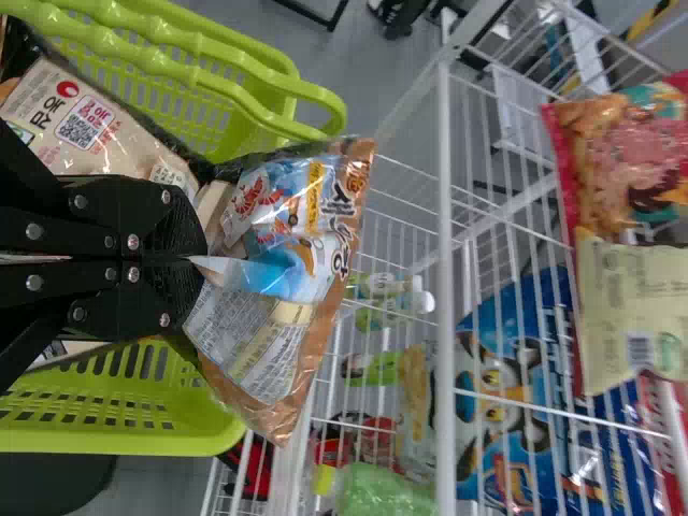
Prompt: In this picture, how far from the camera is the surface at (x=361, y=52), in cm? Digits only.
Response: 199.6

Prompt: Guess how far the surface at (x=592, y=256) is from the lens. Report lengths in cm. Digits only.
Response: 37.4

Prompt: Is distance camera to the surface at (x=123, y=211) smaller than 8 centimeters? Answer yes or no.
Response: no

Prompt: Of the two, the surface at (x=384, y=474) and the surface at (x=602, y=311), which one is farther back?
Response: surface at (x=384, y=474)

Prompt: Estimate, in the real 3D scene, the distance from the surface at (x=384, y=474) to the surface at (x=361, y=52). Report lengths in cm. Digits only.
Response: 194.0

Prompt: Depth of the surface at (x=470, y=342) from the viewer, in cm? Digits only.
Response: 51.0

